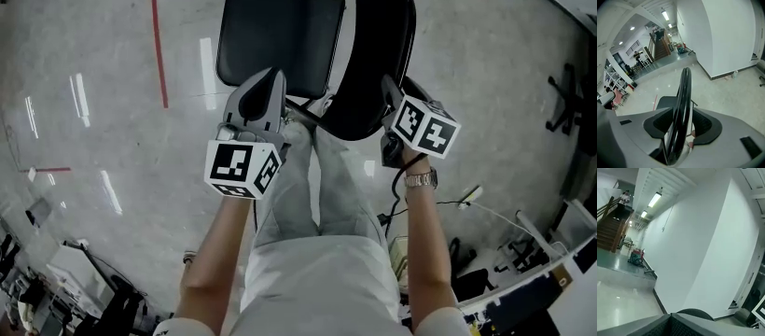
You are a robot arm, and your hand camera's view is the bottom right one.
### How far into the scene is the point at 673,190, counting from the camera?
Roughly 2.73 m.

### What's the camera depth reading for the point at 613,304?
Roughly 0.92 m.

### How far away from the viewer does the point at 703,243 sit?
Roughly 1.19 m.

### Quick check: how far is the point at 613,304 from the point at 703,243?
Roughly 1.50 m.

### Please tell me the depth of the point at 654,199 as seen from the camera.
Roughly 2.88 m.

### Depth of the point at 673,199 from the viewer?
Roughly 3.17 m.

